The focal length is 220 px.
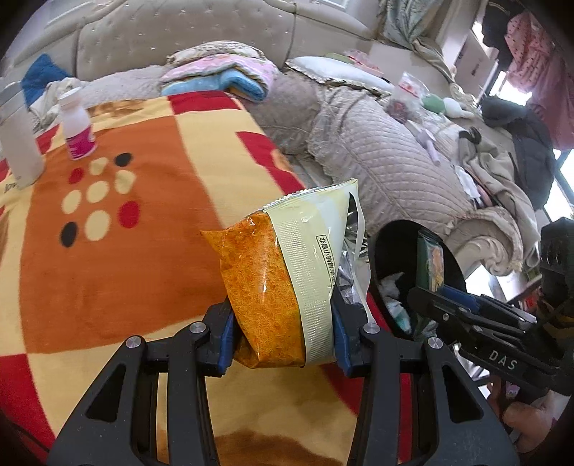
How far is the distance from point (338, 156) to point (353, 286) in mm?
956

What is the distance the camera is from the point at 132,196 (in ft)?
0.626

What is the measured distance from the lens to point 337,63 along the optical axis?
1100 millimetres

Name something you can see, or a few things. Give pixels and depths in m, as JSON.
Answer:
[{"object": "orange patterned blanket", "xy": [108, 251], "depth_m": 0.154}, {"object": "opened orange-and-cream snack bag", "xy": [283, 283], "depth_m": 0.093}]

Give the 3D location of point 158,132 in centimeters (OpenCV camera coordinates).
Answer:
(-18.8, -15.2, 26.8)

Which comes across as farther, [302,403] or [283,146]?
[283,146]

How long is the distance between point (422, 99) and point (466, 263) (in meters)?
0.870

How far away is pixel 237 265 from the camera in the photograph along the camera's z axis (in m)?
0.098

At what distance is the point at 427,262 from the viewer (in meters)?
0.147

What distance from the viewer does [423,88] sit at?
2.473ft

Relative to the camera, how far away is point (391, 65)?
1.176 m

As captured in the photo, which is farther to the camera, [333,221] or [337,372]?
[337,372]

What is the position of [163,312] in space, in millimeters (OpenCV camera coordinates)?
(-90, 58, 140)

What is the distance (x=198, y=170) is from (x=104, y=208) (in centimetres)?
11.6

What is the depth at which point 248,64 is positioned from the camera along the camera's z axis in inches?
27.31

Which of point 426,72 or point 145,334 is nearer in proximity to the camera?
point 145,334

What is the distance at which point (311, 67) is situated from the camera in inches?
43.15

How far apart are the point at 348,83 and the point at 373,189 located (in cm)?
73.2
